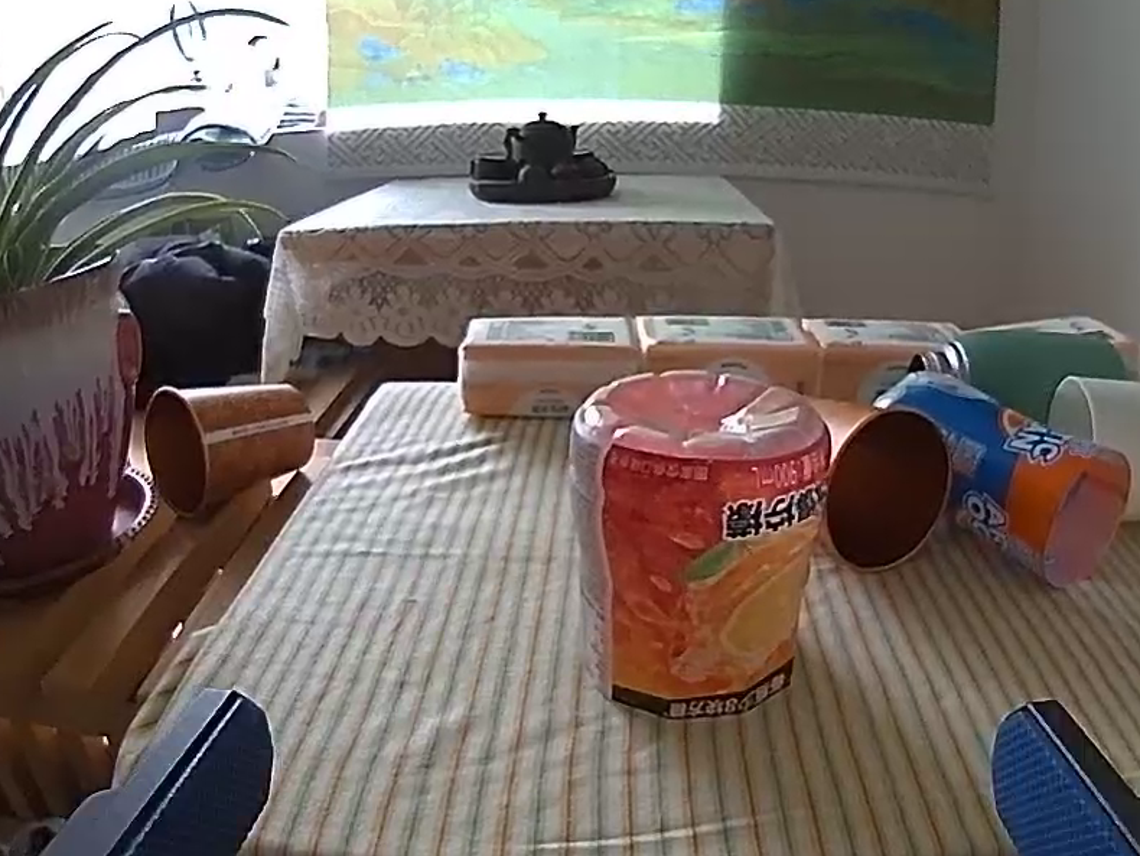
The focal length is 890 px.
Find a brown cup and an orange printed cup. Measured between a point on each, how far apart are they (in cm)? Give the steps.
Brown cup: pixel (891, 487), depth ~ 38.4 cm
Orange printed cup: pixel (703, 549), depth ~ 26.0 cm
Difference in the image plane ~ 9.4 cm
Depth difference = 38.4 - 26.0 = 12.4 cm
Straight-line distance = sqrt(difference in the image plane**2 + depth difference**2) = sqrt(9.4**2 + 12.4**2) = 15.6 cm
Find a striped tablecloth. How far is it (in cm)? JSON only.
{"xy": [484, 752], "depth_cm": 27.0}
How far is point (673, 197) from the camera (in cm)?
141.7
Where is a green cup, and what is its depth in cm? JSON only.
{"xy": [1039, 361], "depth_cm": 46.1}
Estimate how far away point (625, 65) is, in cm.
173.4
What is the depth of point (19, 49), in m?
2.168
